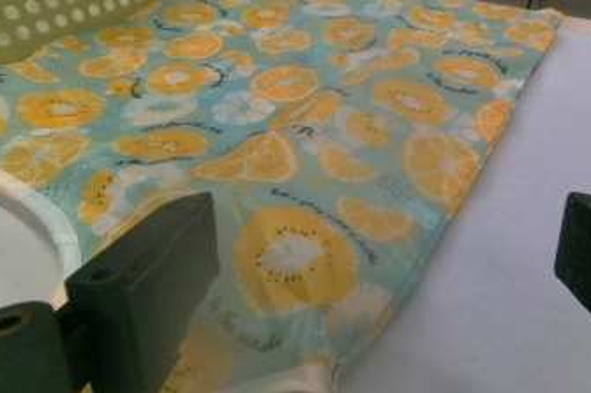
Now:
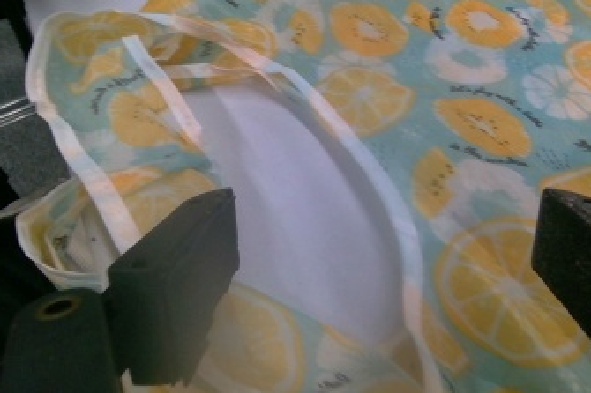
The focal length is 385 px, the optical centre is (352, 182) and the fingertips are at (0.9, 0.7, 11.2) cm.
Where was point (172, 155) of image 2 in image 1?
out of view
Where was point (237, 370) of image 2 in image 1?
out of view
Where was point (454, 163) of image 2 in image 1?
[114, 173]
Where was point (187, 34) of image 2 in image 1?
out of view
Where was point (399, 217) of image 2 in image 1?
[62, 234]
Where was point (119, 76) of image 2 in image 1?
out of view
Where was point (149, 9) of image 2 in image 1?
out of view
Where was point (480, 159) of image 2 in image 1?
[142, 164]
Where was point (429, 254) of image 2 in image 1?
[87, 250]
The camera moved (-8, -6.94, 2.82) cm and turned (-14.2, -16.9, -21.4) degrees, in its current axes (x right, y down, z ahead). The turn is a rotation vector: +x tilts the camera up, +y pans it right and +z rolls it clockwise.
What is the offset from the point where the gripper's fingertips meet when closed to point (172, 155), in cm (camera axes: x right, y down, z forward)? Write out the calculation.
In image 1: out of view, so can't triangulate
Depth: about 15.4 cm
Right of the camera = (x - centre x) * depth / focal length = (172 - 352) * 15.4 / 385 = -7.2 cm
Down from the camera = (y - centre y) * depth / focal length = (155 - 182) * 15.4 / 385 = -1.1 cm
From the fingertips = (right, down, depth) - fingertips = (-7.2, -1.1, 15.4) - (0.9, 0.7, 11.2) = (-8.1, -1.8, 4.2) cm
Between the fingers? no
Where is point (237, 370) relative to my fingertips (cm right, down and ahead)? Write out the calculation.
In image 1: out of view, so can't triangulate
Depth: about 12.7 cm
Right of the camera = (x - centre x) * depth / focal length = (237 - 352) * 12.7 / 385 = -3.8 cm
Down from the camera = (y - centre y) * depth / focal length = (370 - 182) * 12.7 / 385 = 6.2 cm
From the fingertips = (right, down, depth) - fingertips = (-3.8, 6.2, 12.7) - (0.9, 0.7, 11.2) = (-4.7, 5.5, 1.5) cm
Between the fingers? no
